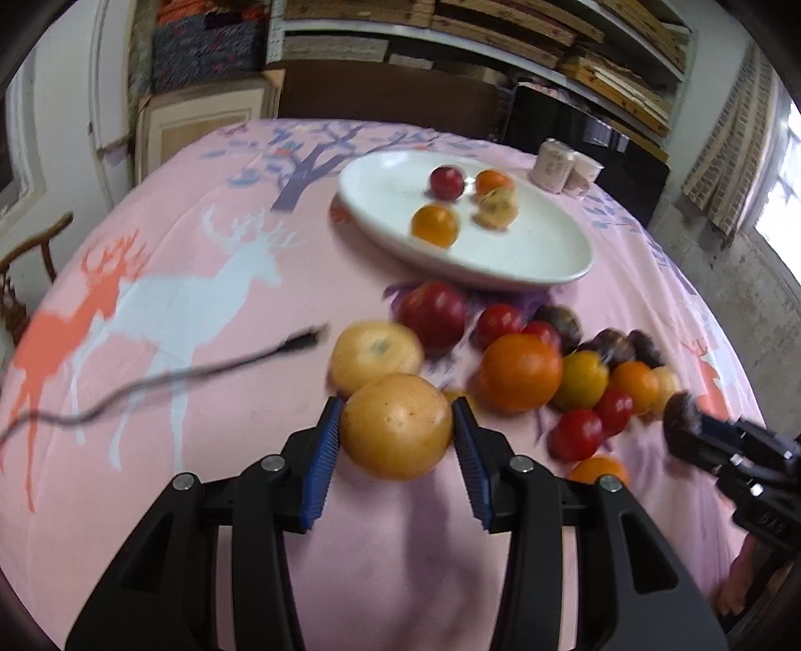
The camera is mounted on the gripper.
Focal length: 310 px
Suppose the left side of the image were blacked out. Would the cup be hidden?
=> No.
A gripper sweeps horizontally across the image from the right edge to the left edge. Which does it pass first, the cup or the large yellow fruit seen at (x=396, y=428)?
=> The cup.
